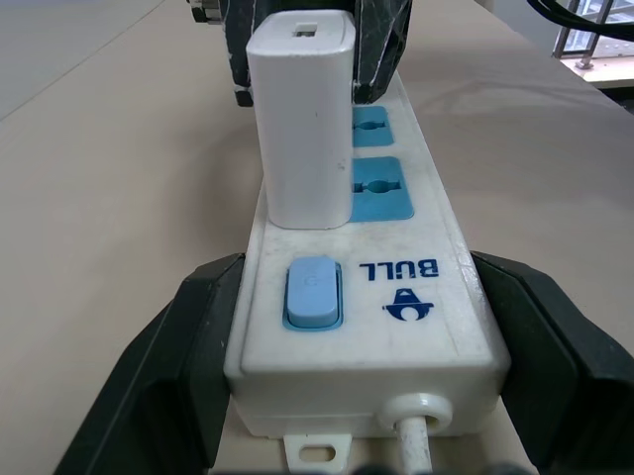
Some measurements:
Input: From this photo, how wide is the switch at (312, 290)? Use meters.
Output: 0.012 m
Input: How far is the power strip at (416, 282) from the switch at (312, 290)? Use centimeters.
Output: 2.4 cm
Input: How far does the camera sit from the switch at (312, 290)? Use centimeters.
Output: 8.4 cm
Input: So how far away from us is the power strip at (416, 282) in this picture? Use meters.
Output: 0.088 m
